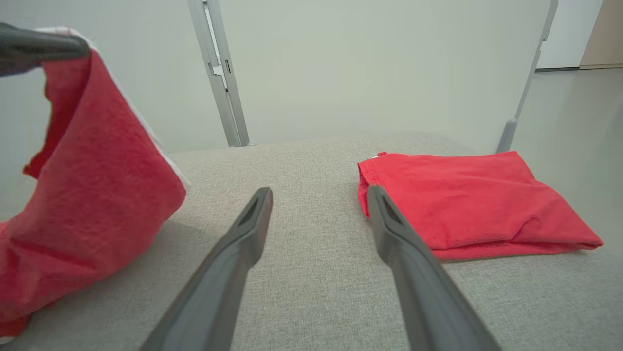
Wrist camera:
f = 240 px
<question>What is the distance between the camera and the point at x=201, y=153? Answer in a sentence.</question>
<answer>It's about 0.489 m away.</answer>
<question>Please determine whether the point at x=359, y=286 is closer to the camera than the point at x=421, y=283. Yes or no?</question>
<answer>No</answer>
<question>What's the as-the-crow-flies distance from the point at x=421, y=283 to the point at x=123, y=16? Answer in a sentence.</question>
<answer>My estimate is 0.898 m.</answer>
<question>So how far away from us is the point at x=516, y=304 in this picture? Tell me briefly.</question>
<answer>0.193 m.</answer>
